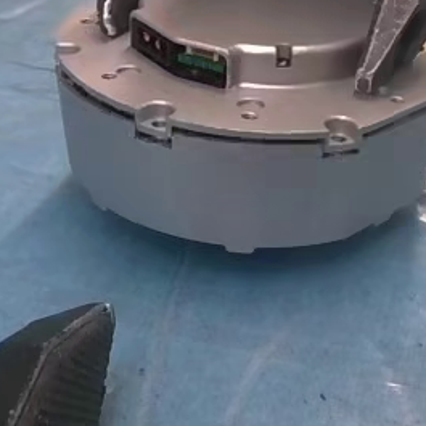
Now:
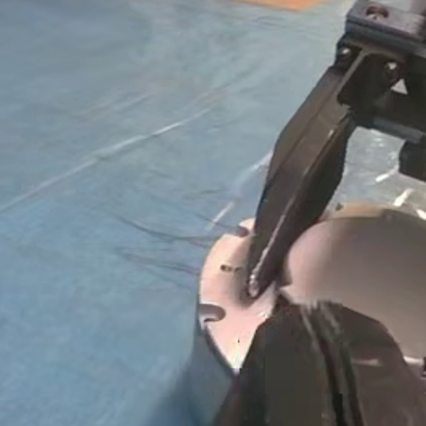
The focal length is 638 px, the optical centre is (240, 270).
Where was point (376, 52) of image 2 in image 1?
out of view
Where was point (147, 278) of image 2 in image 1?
[42, 103]
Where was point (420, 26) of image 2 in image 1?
out of view
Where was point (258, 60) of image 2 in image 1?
out of view
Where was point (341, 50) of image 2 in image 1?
out of view
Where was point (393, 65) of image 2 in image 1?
out of view
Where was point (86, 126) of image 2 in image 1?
out of view
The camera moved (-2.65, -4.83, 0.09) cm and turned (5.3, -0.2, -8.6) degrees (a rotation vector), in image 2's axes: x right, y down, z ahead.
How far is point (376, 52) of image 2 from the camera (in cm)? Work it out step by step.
In image 1: out of view, so can't triangulate
Depth by eye ≈ 16.6 cm
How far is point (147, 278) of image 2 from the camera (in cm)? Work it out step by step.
In image 1: (42, 103)
Lens distortion: small
Without the rotation = (42, 103) rotated by (-5.3, 0.2, 8.6) degrees = (71, 138)
Parallax in y = 138 − 278 = -140 px
Pixels from centre = 138 − 270 = -132 px
Depth = (focal length × move down − pixels from centre × move ahead) ÷ parallax = (638 × (-4.83) − (-132) × 0.09) ÷ (-140) = (-3081.54 − (-11.88)) ÷ (-140) = -3069.66 ÷ (-140) = 21.9 cm
